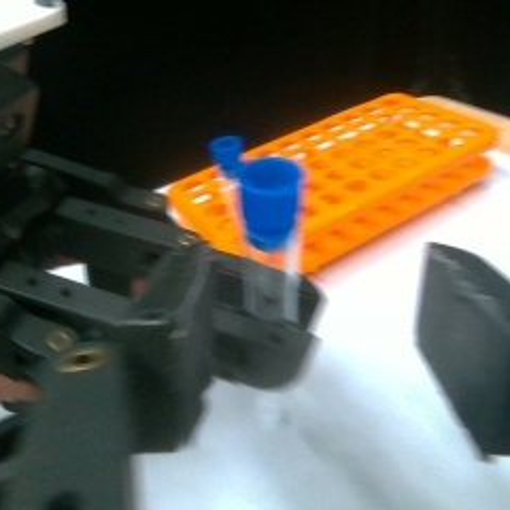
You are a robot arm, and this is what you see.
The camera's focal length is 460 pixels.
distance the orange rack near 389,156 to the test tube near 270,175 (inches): 10.0
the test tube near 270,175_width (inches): 0.5
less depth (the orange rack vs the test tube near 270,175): test tube
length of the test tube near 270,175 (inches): 1.8
